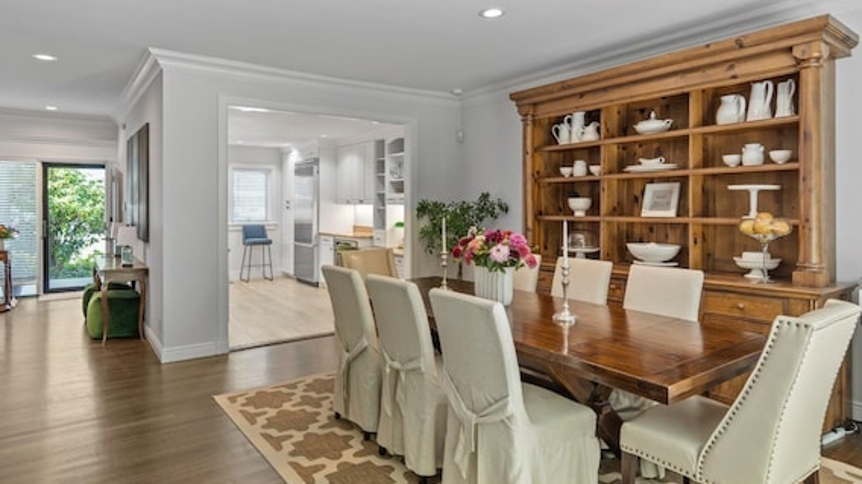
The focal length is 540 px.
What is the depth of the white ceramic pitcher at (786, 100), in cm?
337.5
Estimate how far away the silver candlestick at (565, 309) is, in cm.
272.5
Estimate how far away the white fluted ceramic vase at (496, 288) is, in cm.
307.2
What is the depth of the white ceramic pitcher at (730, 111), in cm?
364.1
